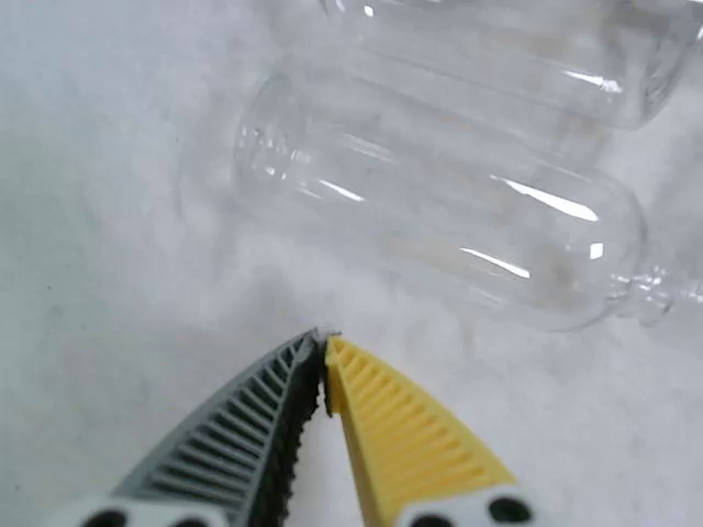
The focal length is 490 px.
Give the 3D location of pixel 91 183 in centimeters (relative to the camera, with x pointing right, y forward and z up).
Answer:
(-8.0, 15.4, 2.5)

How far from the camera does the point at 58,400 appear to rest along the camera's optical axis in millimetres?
145

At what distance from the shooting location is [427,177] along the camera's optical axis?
147 mm

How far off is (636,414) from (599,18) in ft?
0.385

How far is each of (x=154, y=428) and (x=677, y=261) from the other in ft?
0.506

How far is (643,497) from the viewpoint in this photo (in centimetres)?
12.9

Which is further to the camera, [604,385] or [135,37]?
[135,37]

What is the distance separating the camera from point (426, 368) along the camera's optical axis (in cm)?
13.8

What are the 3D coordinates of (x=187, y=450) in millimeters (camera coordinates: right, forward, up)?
(-28, 86, -32)

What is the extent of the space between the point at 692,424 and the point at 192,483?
12.7cm

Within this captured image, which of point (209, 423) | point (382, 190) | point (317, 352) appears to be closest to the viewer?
point (209, 423)

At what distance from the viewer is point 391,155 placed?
0.148m

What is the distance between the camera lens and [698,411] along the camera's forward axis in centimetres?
13.1

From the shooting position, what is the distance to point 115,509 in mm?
72

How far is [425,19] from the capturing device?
0.155 metres

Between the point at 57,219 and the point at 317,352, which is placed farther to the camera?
the point at 57,219

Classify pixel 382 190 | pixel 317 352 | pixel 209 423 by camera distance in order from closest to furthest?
pixel 209 423, pixel 317 352, pixel 382 190

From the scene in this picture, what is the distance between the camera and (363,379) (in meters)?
0.113

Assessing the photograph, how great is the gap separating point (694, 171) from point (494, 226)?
0.060 meters

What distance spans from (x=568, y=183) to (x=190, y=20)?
12.8cm

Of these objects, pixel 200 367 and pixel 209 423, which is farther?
pixel 200 367

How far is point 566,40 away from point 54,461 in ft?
0.641

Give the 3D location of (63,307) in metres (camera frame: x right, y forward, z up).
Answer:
(-0.086, 0.148, -0.013)
